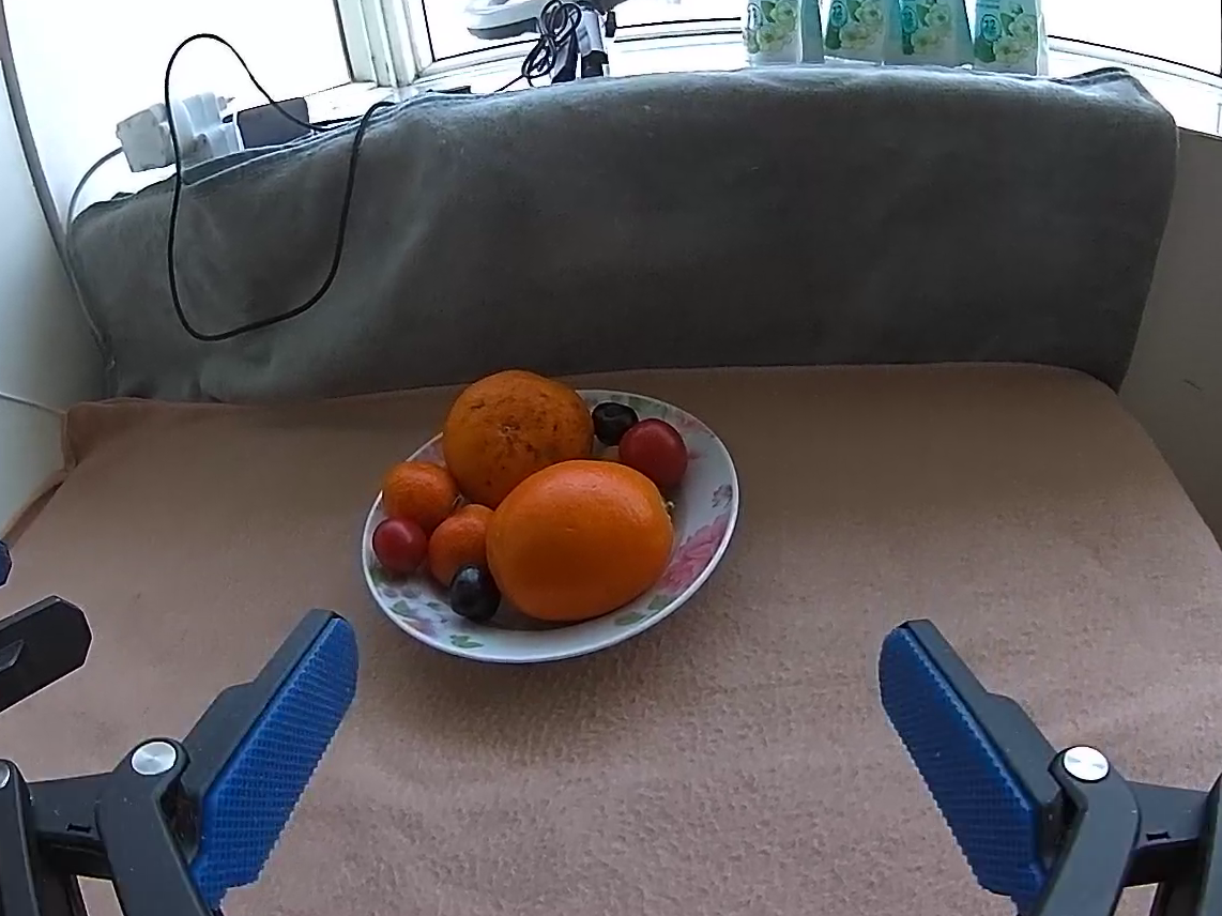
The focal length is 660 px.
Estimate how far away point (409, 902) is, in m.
0.179
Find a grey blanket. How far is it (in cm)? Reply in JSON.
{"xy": [808, 213], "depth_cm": 33.1}
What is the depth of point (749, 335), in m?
0.384
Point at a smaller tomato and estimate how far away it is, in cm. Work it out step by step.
Position in the image: (653, 449)
Edges: (627, 431), (685, 469)
Size in the image = √((685 - 627)² + (469 - 431)²) = 69 px
Real size ≈ 3.3 cm
Distance from the camera = focal length · real size / size in the image = 660 · 3.3 / 69 = 31.6 cm
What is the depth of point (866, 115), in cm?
29.4
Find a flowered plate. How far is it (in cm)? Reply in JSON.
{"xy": [706, 502], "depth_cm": 29.8}
